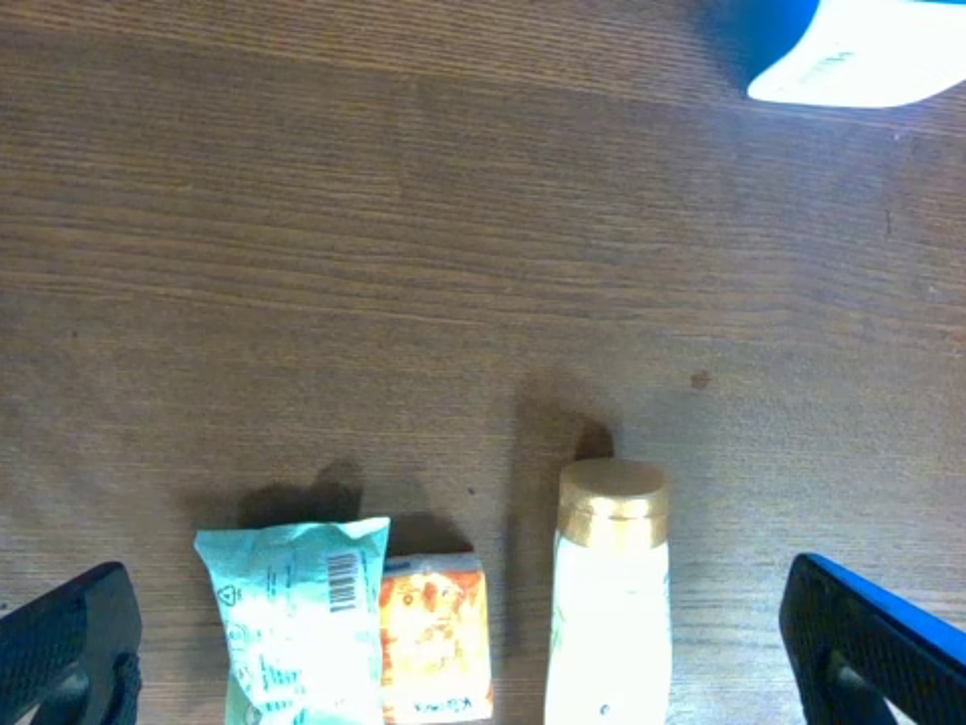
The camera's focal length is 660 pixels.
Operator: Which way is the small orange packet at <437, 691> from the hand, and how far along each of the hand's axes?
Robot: Estimate: 13 mm left, 191 mm down and 128 mm forward.
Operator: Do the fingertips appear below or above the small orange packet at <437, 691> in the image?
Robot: In the image, the fingertips are above the small orange packet at <437, 691>.
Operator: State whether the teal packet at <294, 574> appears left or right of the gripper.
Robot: The teal packet at <294, 574>? left.
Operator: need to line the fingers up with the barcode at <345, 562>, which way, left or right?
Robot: Pretty sure it's left.
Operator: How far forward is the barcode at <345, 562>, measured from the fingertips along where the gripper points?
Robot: The barcode at <345, 562> is 141 mm ahead.
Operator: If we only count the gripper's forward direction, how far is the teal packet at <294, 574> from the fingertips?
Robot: The teal packet at <294, 574> is 134 mm ahead.
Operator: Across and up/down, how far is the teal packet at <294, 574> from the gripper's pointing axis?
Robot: The in-plane displacement from the gripper axis to the teal packet at <294, 574> amounts to 71 mm left and 127 mm down.
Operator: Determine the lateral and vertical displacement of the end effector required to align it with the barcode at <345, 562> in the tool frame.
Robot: The sideways and vertical offset from the gripper's axis to the barcode at <345, 562> is 51 mm left and 126 mm down.
